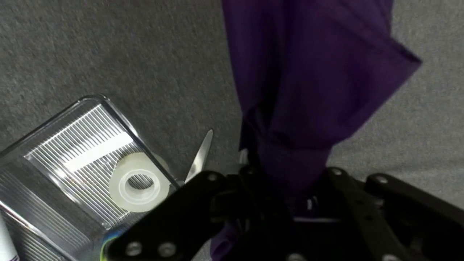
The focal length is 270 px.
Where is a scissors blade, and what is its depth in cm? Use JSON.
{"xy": [202, 154], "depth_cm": 27.3}
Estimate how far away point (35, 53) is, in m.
0.210
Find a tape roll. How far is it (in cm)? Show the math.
Position in the image: (134, 199)
Edges: (115, 203), (156, 167)
Apparent size = sqrt((156 - 115)^2 + (203 - 167)^2) = 55 px
Actual size: about 4.8 cm
Depth = focal length * actual size / apparent size = 270 * 4.8 / 55 = 23.6 cm
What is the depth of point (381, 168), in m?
0.335
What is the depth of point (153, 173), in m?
0.243
